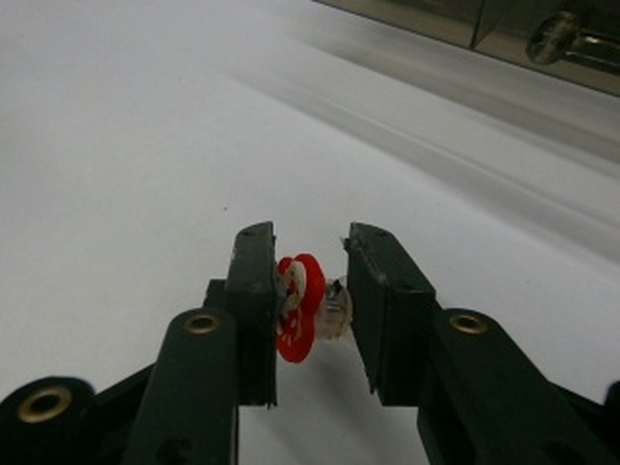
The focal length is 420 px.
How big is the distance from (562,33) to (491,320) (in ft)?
0.30

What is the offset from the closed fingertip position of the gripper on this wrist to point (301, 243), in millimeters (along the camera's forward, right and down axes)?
(33, -3, -3)

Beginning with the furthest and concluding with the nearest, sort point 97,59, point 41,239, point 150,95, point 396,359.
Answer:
1. point 97,59
2. point 150,95
3. point 41,239
4. point 396,359

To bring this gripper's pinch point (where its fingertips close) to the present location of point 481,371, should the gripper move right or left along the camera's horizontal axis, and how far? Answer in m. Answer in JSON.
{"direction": "right", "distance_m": 0.024}

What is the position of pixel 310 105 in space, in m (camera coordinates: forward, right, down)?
(0.186, 0.000, -0.056)

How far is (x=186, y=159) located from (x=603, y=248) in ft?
0.49

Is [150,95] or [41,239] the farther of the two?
[150,95]

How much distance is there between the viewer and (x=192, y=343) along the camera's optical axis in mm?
62

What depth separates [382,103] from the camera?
184mm

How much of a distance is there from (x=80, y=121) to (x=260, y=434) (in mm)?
163

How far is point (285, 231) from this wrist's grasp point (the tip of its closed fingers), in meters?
0.04

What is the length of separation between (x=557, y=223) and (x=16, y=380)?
18.0cm

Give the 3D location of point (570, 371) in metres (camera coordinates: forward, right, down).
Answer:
(0.119, 0.070, 0.037)

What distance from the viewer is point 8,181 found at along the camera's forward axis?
0.561ft

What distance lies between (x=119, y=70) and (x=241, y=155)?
9.7 cm

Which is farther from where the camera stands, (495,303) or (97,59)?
(97,59)

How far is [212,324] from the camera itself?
68 mm

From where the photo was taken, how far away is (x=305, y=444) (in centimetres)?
11.1

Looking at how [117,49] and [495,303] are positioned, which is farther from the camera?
[117,49]

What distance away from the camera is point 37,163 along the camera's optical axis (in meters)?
0.18

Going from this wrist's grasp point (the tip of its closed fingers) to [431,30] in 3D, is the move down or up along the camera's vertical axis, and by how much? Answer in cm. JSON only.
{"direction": "up", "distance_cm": 7.7}

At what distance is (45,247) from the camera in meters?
0.15

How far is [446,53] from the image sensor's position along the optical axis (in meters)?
0.20

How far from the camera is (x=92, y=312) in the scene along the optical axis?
0.13 meters

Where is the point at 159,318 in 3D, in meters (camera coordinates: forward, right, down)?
(0.132, -0.049, 0.028)

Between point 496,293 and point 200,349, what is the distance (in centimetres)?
10.2

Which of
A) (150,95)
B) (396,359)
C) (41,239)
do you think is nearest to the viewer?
(396,359)
